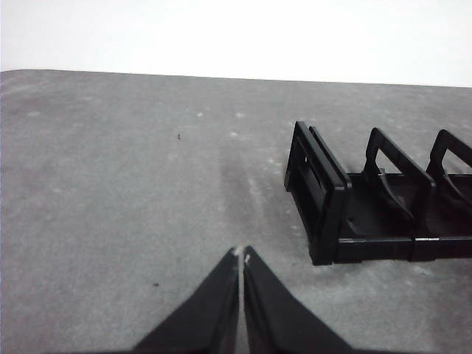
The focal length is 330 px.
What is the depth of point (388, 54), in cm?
71.5
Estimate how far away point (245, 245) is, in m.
0.291
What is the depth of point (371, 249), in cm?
28.5
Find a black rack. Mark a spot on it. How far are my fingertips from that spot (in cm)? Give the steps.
Where the fingertips would meet: at (244, 257), depth ≈ 12.3 cm
Black rack: at (371, 214), depth ≈ 33.9 cm
Ahead = object depth - fingertip depth = 33.9 - 12.3 = 21.6 cm
Right of the fingertips ≈ 13.0 cm
Down from the fingertips ≈ 0.8 cm
Total distance = √(ahead² + right² + down²) = √(21.6² + 13.0² + 0.8²) = 25.2 cm
